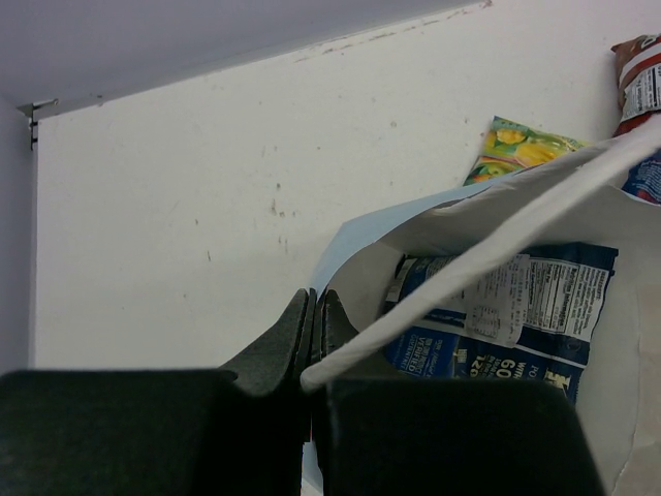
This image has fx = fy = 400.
**Check if point (351, 331) is closer to camera than the yellow-green packet at (522, 150). Return a boolean.**
True

**I'd like the distance from the camera to point (627, 28). Report lengths in millimeters. Leave out the unit.**
523

**I'd like the distance from the camera to point (561, 481). Report lengths in millimeters. Leave out the unit.**
30

**the camera and point (303, 192) less than 400 mm apart? Return a boolean.**
False

**How far are the yellow-green packet at (522, 150) and point (561, 481) from each other? Report lengths in millimeters. Leave out the unit.**
470

